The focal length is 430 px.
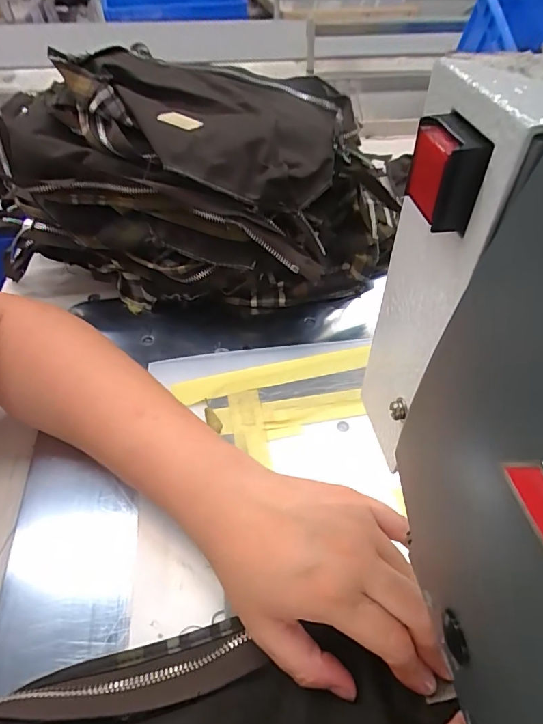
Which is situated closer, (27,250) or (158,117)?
(158,117)

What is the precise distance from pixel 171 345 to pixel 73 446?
0.120 m

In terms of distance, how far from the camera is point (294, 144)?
349mm

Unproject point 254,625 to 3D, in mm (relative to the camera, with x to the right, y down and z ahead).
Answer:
(-8, 131, 207)

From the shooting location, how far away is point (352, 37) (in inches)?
38.80

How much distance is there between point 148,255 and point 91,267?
98 millimetres

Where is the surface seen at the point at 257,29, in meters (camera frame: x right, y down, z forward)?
(-0.032, -0.874, 1.163)

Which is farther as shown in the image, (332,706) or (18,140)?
(18,140)

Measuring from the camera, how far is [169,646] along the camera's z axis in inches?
8.97

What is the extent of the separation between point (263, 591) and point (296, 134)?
0.333 m

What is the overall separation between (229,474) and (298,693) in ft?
0.373

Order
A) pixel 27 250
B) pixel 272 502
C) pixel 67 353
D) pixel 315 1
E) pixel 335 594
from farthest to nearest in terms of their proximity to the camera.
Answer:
pixel 315 1, pixel 27 250, pixel 67 353, pixel 272 502, pixel 335 594

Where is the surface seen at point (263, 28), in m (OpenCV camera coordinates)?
(-0.017, -0.868, 1.149)

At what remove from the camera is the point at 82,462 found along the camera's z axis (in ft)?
1.002

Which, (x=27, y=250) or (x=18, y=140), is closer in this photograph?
(x=18, y=140)

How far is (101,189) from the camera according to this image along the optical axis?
0.362 m

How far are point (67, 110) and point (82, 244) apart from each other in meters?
0.112

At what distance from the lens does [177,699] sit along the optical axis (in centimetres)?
20.4

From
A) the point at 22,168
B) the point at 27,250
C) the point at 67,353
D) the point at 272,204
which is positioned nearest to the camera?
the point at 67,353

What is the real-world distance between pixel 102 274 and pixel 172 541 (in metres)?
0.284

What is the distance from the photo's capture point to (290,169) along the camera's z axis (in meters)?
0.334

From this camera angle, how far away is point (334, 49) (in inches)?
40.47

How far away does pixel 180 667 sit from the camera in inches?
8.66
